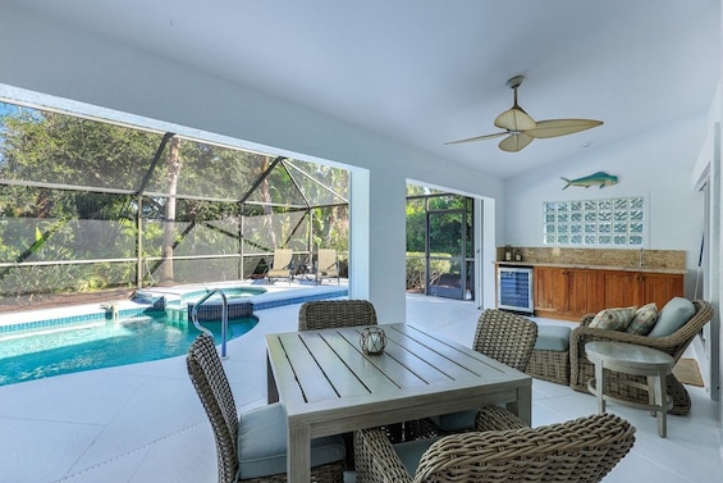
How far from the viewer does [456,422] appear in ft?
5.96

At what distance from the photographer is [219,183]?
6.86m

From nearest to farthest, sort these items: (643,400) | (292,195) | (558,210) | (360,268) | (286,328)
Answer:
(643,400) → (360,268) → (286,328) → (558,210) → (292,195)

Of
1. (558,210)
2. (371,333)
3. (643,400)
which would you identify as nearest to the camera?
(371,333)

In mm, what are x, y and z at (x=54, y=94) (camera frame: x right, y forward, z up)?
(-1760, 1919, 842)

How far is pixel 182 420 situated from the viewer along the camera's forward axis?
8.03ft

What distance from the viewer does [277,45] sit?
237 centimetres

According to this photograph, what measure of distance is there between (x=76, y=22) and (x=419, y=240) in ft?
23.0

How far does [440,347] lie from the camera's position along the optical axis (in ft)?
6.58

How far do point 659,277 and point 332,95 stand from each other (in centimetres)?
523

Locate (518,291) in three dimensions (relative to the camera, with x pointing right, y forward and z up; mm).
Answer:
(2826, 6527, -899)

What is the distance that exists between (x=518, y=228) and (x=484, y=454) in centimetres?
689

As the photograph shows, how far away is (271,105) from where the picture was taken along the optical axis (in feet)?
10.0

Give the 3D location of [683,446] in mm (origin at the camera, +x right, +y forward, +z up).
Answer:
(2070, 2394, -1318)

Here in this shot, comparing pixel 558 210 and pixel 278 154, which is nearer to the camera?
pixel 278 154

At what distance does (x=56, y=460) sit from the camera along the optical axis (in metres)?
1.98

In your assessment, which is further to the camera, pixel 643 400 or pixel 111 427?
pixel 643 400

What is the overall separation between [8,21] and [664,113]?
693 centimetres

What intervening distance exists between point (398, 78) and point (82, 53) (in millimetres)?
2248

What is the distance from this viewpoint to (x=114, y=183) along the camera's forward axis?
5837 millimetres

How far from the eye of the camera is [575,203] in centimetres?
644

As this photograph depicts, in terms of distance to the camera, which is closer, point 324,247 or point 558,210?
point 558,210

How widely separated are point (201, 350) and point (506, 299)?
621 cm
